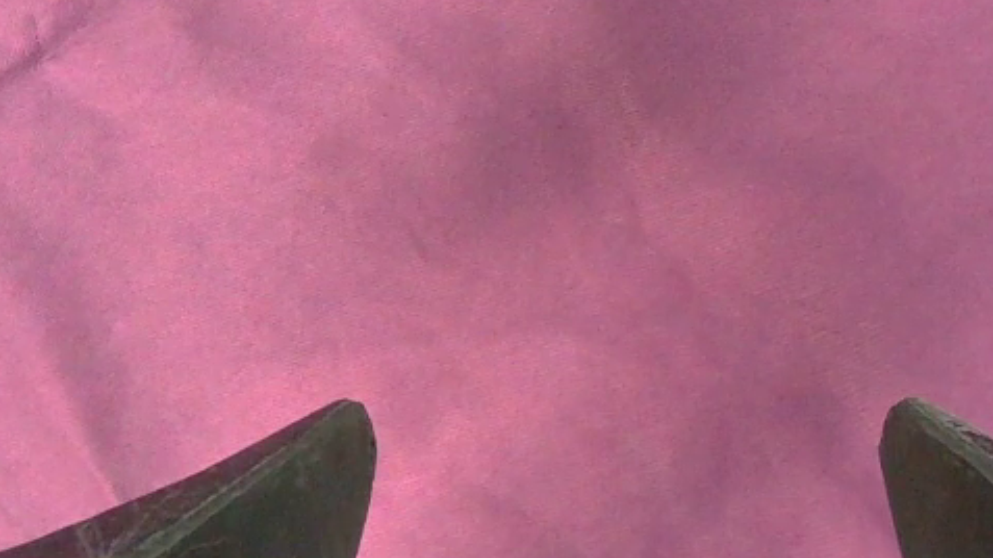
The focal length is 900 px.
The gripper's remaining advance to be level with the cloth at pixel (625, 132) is 0.108 m.
